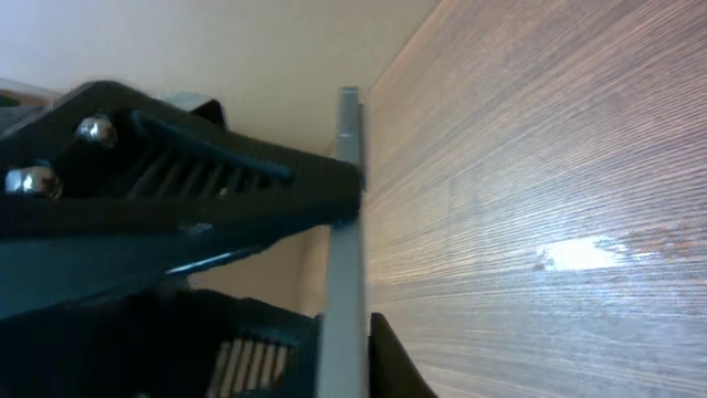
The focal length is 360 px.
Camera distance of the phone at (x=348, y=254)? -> 7.6 centimeters.
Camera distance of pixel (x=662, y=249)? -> 18.1 centimeters.
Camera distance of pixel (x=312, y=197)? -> 7.5 centimeters.
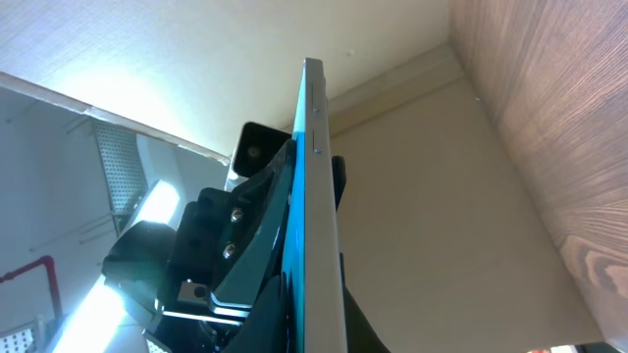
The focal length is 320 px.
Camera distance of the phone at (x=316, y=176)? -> 9.1 centimeters.
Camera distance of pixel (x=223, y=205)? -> 17.2 centimeters.
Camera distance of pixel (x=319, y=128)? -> 11.1 centimeters.
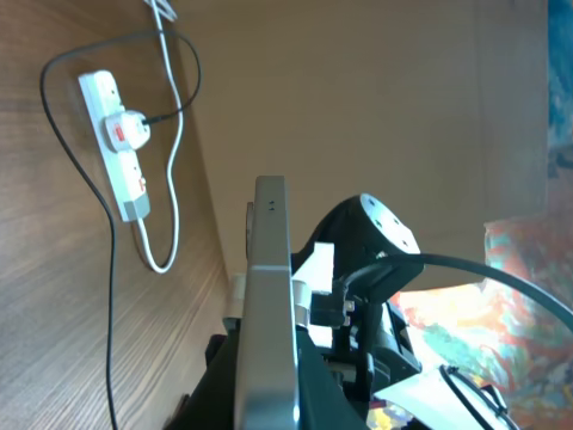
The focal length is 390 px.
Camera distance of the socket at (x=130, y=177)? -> 52.5 centimeters.
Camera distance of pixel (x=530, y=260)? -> 240.6 centimeters.
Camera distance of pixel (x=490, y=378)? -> 257.3 centimeters.
